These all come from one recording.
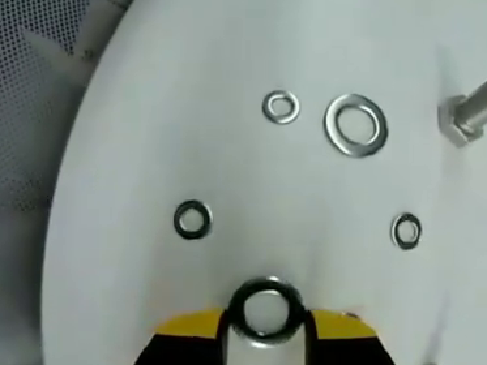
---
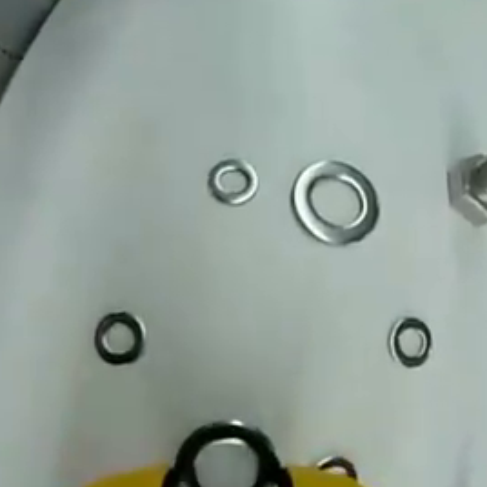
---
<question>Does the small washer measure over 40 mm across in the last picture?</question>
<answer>nope</answer>
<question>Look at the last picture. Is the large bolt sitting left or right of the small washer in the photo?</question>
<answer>right</answer>
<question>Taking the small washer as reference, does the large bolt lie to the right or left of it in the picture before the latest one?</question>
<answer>right</answer>
